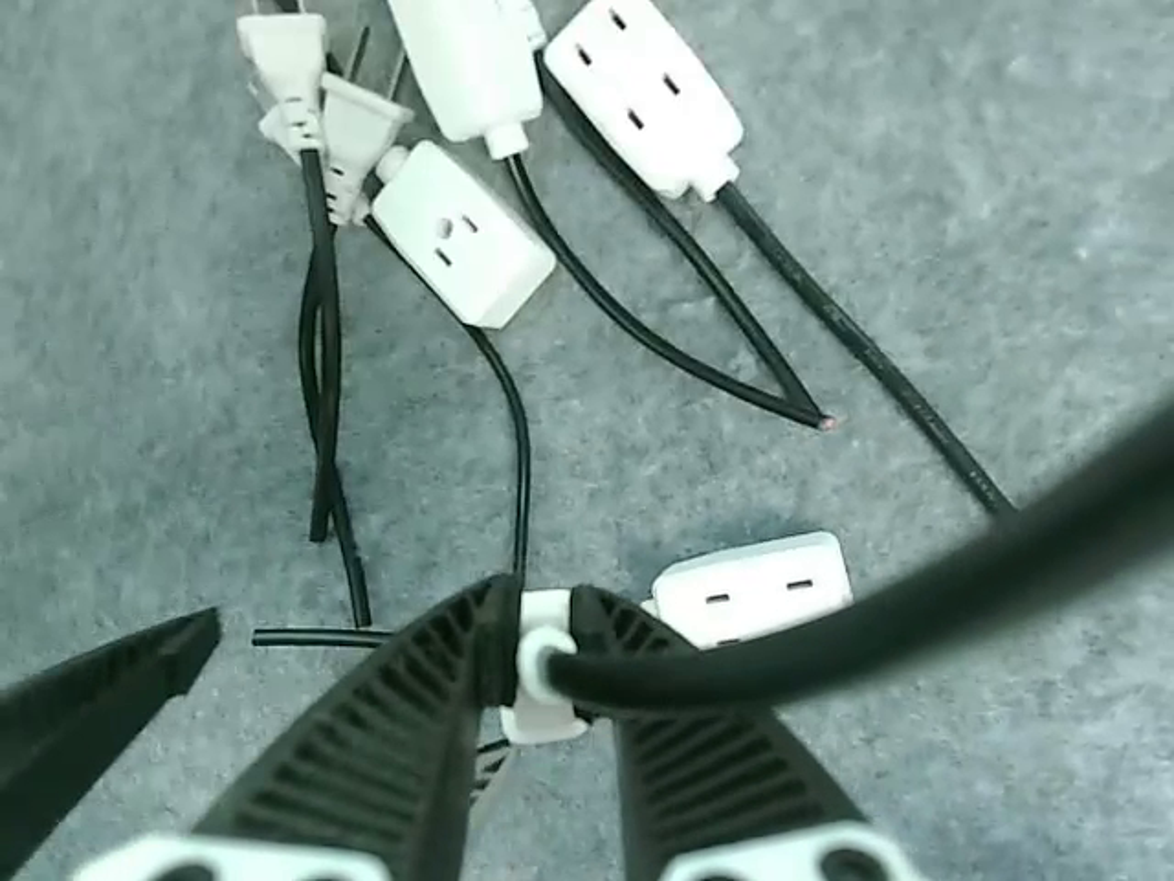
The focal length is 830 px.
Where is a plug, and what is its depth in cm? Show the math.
Location: (620, 63)
Edges: (605, 138), (698, 61)
Apparent size = √((698 - 605)² + (138 - 61)²) = 121 px
Real size ≈ 2.9 cm
Depth = focal length × real size / apparent size = 830 × 2.9 / 121 = 19.9 cm
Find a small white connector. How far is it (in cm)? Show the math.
Location: (466, 46)
Edges: (419, 82), (534, 69)
Apparent size = √((534 - 419)² + (82 - 69)²) = 116 px
Real size ≈ 3.1 cm
Depth = focal length × real size / apparent size = 830 × 3.1 / 116 = 22.2 cm
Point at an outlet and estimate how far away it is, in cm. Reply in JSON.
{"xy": [723, 597], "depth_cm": 21.4}
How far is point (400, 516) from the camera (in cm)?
26.3
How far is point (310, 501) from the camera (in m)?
0.27
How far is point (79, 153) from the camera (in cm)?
29.2
